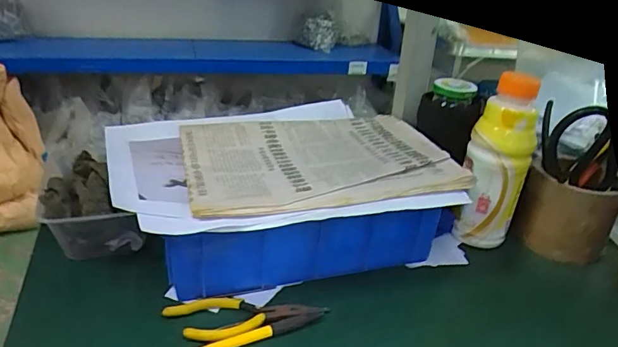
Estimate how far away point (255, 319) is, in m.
0.427
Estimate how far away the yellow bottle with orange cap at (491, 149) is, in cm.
53.2
